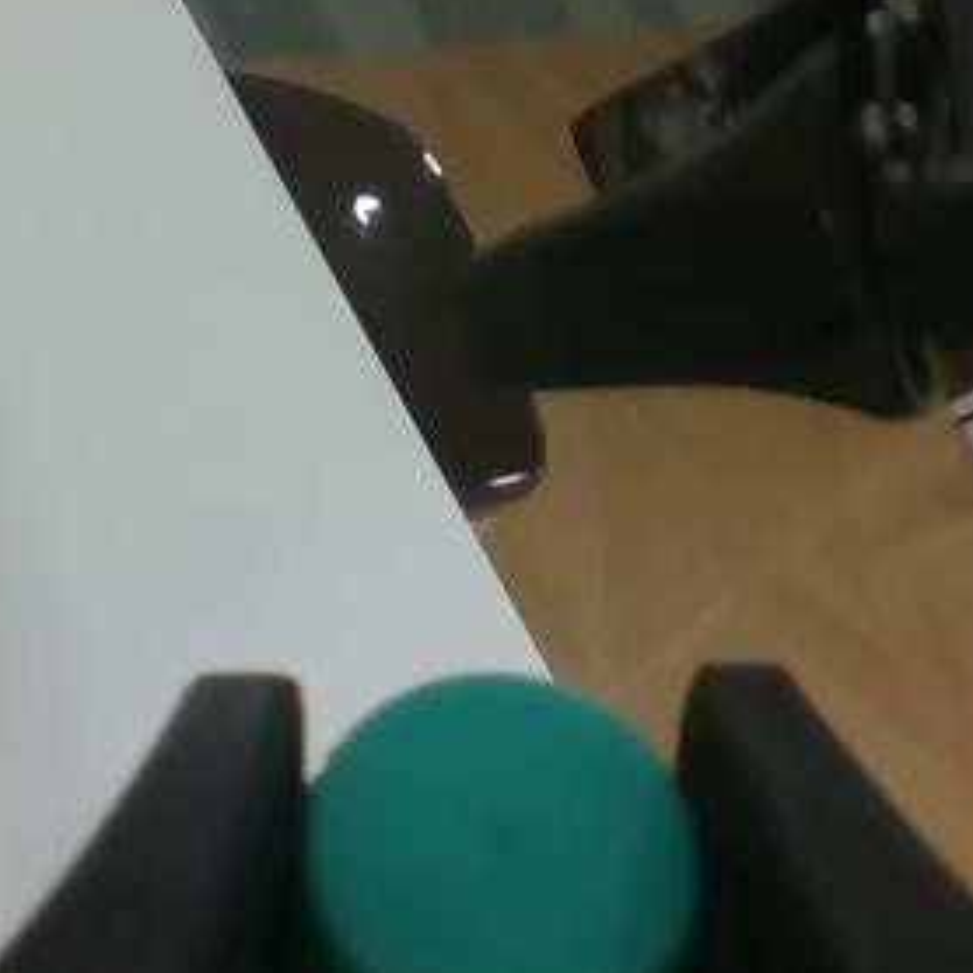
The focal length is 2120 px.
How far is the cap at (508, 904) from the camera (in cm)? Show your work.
True span ≈ 2.0 cm
Edge pixels: (309, 904), (698, 904)
Span in pixels = 698 − 309 = 389 px
Distance = focal length × true span / span in pixels = 2120 × 2.0 / 389 = 10.9 cm
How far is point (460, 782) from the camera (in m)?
0.111
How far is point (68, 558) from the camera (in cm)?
52.6
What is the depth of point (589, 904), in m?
0.107
